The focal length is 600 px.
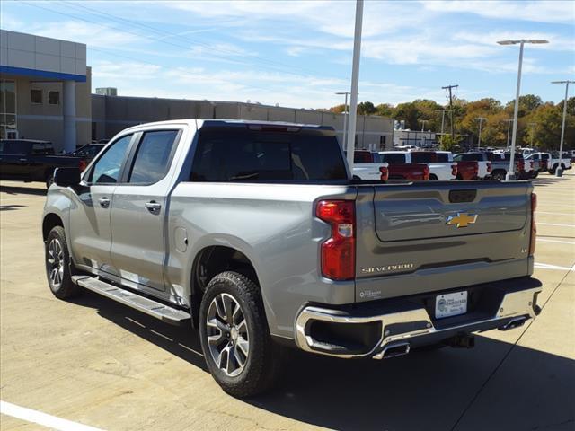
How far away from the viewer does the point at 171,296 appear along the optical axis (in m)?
4.95

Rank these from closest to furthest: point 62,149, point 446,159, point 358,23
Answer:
1. point 358,23
2. point 446,159
3. point 62,149

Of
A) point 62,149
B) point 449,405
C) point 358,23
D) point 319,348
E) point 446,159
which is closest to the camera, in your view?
point 319,348

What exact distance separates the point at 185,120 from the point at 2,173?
19.0 m

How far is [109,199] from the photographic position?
5.71 metres

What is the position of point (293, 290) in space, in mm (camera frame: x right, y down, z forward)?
(36, 464, 3691)

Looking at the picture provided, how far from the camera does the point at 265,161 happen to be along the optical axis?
531cm

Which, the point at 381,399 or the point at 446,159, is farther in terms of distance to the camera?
the point at 446,159

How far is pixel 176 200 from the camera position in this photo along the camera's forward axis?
15.6 ft

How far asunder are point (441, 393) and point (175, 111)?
63197 mm

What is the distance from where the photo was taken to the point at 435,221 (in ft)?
12.5

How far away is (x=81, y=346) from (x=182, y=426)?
6.46 ft

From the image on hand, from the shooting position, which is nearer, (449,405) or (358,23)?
(449,405)

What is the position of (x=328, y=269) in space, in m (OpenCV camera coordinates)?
(0.24, 0.32, 3.51)

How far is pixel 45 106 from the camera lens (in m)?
43.8

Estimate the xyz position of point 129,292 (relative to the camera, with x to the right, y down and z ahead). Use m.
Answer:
(-1.46, 0.71, 5.54)

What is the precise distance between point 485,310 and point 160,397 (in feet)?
7.87

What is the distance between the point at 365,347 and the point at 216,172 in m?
2.19

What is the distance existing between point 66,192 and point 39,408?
120 inches

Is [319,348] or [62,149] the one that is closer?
[319,348]

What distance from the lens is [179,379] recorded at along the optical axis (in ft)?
15.2

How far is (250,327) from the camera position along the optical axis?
398cm

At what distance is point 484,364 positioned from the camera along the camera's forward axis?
5004 millimetres
